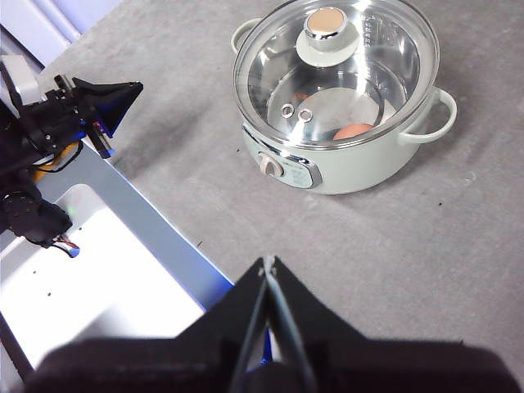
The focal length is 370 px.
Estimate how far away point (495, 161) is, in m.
0.485
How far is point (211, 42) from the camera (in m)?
0.693
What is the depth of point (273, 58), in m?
0.506
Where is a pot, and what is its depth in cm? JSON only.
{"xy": [344, 156], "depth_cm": 40.5}
